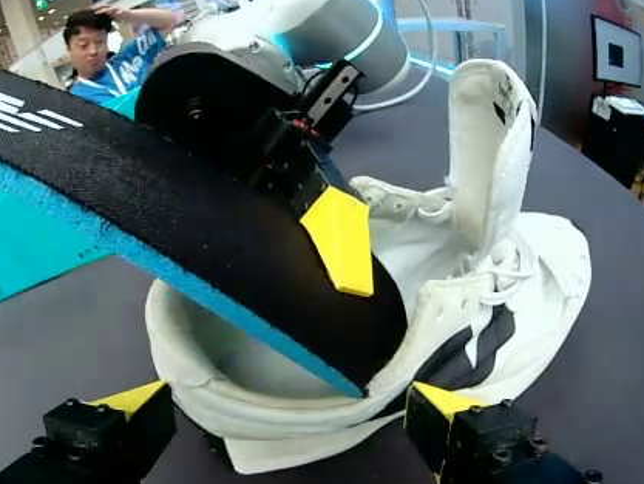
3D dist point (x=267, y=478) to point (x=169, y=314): 5 in
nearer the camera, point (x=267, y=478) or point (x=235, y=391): point (x=235, y=391)
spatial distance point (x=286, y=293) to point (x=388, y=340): 2 in
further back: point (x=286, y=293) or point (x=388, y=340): point (x=388, y=340)
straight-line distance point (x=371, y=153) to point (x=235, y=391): 14 in
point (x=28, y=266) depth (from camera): 12 in
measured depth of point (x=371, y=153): 16 in
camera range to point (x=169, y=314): 4 in
